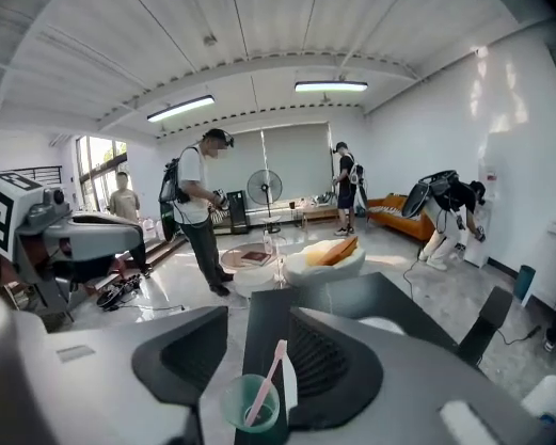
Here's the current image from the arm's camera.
The camera sees pixel <304, 203> at a depth of 4.2m.
Along the camera's viewing axis, pixel <272, 342> is 0.3m out.
The segment joining pixel <272, 237> and pixel <372, 201> has a length of 2.4m.
Of pixel <272, 237> and pixel <247, 176>, the shallower in depth is pixel <272, 237>.
From the viewpoint of this photo, pixel <287, 253> is 2.6m away.
Judging by eye, pixel <352, 141> is 3.7m from the camera.
